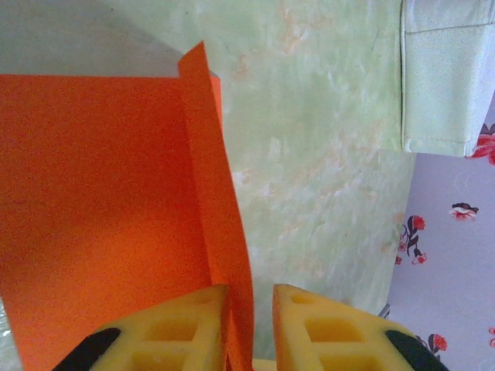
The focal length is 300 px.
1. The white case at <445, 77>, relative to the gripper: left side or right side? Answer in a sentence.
Measured against the claw, the white case at <445, 77> lies right.
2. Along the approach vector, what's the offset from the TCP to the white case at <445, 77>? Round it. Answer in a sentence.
Counting only the direction the gripper points, the white case at <445, 77> is ahead of the jaw tips by 13 in.
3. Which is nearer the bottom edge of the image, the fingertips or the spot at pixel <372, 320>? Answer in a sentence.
The spot at pixel <372, 320> is nearer the bottom of the image than the fingertips.
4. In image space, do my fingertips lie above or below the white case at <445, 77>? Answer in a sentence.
In the frame, the fingertips are below the white case at <445, 77>.
